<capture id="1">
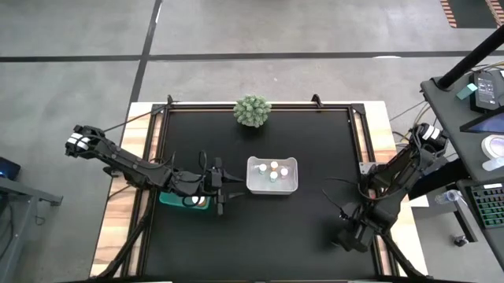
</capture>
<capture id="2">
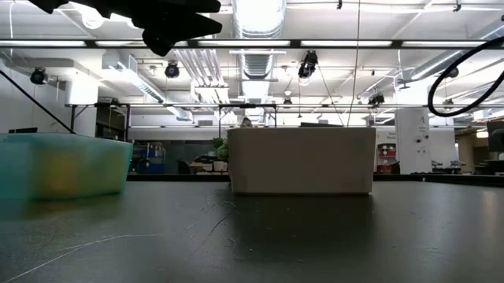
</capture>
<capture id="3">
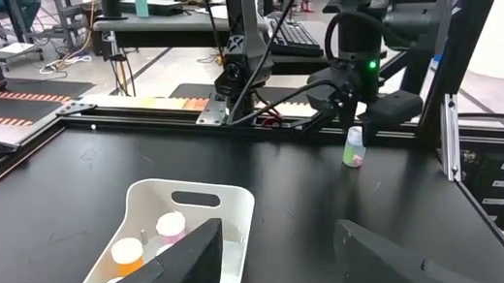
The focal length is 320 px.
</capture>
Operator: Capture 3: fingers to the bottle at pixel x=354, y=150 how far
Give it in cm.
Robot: 44.0 cm
